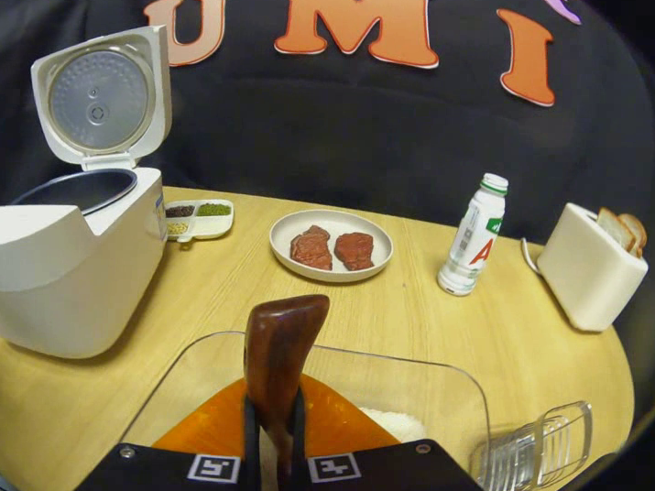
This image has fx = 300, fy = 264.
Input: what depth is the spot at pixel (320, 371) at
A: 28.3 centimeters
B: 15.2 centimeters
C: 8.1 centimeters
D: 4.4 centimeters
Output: A
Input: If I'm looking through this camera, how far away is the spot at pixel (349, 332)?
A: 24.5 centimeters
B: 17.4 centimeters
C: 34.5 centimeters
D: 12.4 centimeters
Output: C
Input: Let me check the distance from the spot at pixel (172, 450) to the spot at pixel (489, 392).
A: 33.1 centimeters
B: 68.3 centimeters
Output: A
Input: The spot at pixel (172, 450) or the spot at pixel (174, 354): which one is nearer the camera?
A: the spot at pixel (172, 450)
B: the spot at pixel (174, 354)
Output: A
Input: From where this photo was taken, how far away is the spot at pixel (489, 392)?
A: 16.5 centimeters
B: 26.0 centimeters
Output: B
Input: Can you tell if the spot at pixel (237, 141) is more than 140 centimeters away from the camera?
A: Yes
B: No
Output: B
